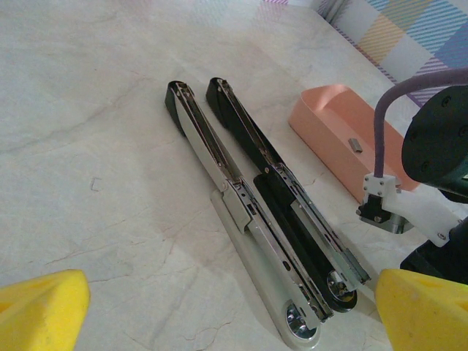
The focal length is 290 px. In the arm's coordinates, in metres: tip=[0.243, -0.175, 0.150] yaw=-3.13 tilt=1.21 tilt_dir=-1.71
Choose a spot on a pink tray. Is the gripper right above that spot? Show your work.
Pink tray: at (330, 115)
Spot straight below the gripper: below the picture
Error right in the picture ≈ 0.219 m
Error up in the picture ≈ 0.338 m
Picture right, in the arm's axes = (cos(yaw), sin(yaw)) = (cos(-3.13), sin(-3.13)) = (-1.000, -0.012)
Picture up, in the arm's axes = (-sin(yaw), cos(yaw)) = (0.012, -1.000)
Move = error right * picture right + error up * picture up = 0.219 * (-1.000, -0.012) + 0.338 * (0.012, -1.000) = (-0.215, -0.341) m
Target = tip + move = (0.243, -0.175) + (-0.215, -0.341) = (0.028, -0.516) m
Distance to move = sqrt((-0.215)^2 + (-0.341)^2) = 0.403 m
Lined up (within 0.02 m)? 0.403 >= 0.02, so no
